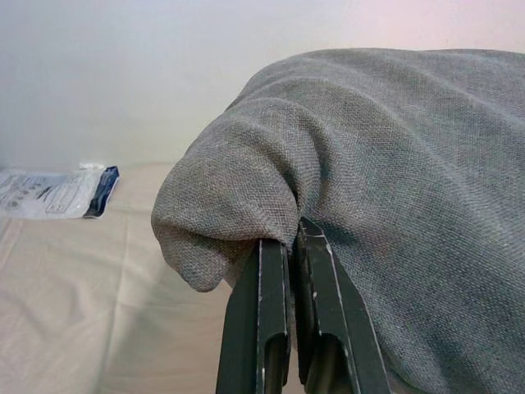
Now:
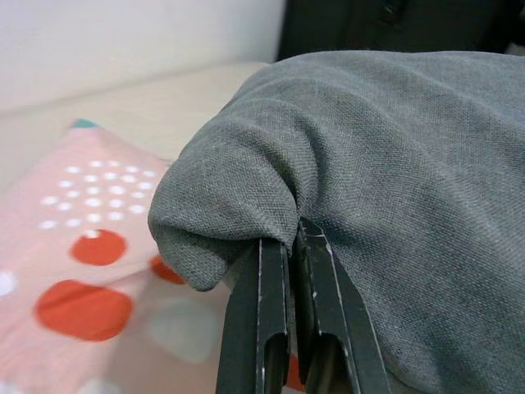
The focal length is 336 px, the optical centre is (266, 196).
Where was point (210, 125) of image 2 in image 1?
moved
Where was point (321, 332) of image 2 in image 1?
on the gripper
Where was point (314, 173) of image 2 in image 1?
moved
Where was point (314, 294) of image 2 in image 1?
on the gripper
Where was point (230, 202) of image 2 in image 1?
moved
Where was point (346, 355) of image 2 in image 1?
on the gripper
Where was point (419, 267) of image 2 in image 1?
moved
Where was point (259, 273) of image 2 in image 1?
on the gripper
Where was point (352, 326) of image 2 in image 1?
on the gripper
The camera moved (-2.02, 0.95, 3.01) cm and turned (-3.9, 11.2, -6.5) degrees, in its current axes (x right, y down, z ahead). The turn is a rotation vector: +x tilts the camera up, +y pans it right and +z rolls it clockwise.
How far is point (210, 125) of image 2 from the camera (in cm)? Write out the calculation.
Match in image 1: it moved, so can't triangulate
Estimated depth: about 12.0 cm
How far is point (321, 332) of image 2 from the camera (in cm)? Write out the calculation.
Match in image 1: it moves with the camera, so can't triangulate
Estimated depth: about 6.6 cm
